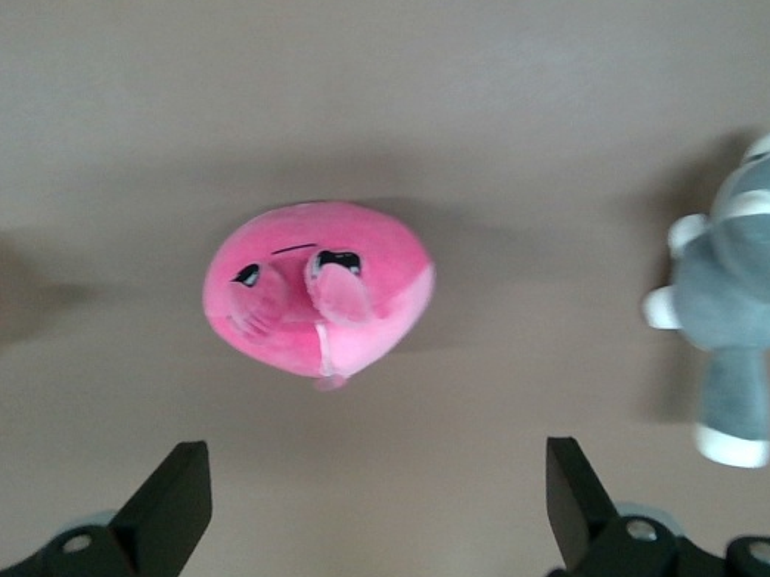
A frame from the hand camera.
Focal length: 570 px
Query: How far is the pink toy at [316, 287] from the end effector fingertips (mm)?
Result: 219 mm
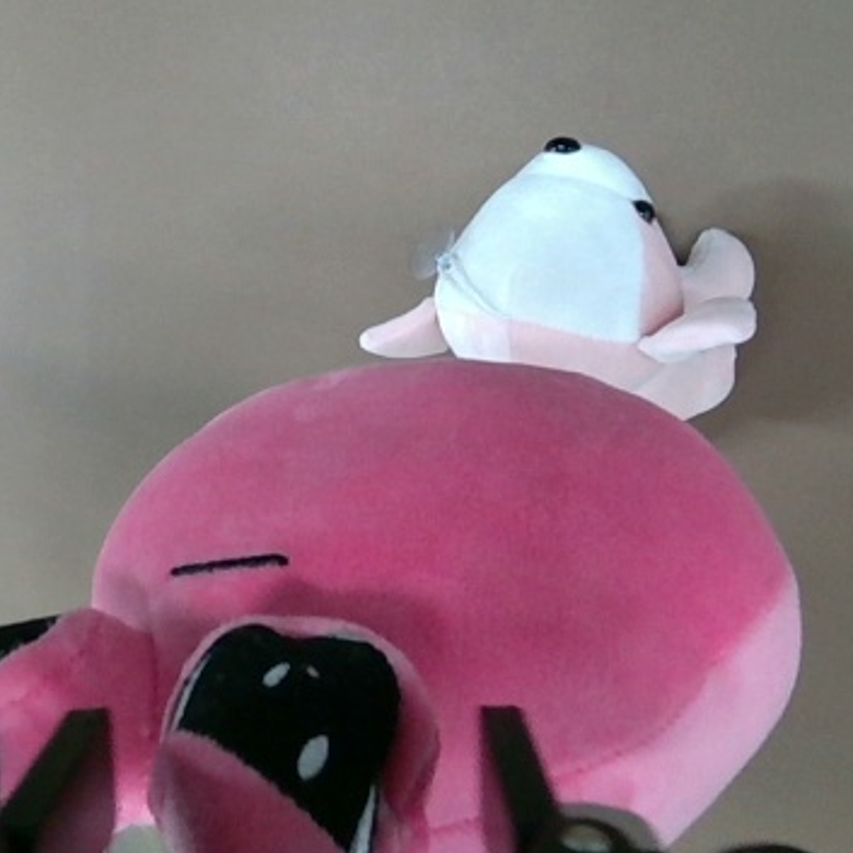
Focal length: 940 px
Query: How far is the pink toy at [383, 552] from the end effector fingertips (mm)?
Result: 47 mm
